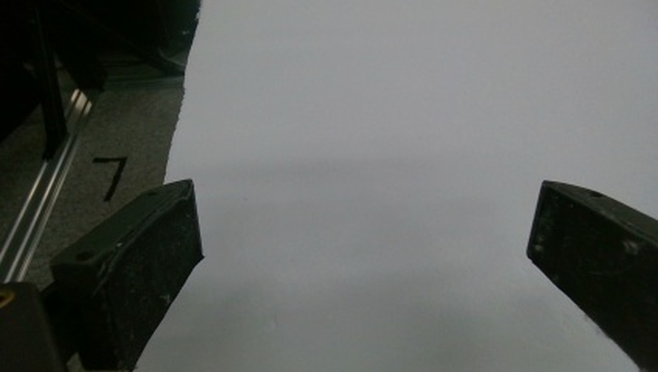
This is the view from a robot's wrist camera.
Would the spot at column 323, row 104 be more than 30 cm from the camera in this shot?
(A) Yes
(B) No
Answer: (B)
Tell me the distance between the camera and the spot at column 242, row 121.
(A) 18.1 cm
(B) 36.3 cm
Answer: (A)
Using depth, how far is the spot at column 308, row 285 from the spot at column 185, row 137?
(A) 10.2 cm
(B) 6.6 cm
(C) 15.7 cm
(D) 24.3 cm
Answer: (A)
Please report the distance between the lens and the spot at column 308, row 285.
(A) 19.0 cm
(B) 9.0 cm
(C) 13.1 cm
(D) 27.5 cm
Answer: (C)
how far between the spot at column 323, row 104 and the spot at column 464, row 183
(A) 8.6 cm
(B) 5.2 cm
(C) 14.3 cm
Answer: (A)
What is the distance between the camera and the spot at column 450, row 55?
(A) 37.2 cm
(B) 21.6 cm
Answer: (B)
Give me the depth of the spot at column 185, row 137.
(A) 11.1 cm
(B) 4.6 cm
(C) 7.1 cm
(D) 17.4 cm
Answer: (D)
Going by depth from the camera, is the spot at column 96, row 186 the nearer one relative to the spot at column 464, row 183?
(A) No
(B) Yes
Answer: (A)
